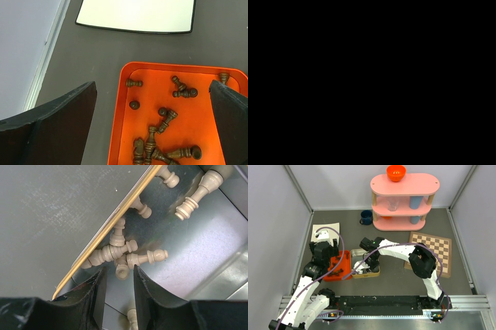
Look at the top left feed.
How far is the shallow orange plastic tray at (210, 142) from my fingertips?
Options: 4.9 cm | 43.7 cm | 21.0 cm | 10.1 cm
21.0 cm
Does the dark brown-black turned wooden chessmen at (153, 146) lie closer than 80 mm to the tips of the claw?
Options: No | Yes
No
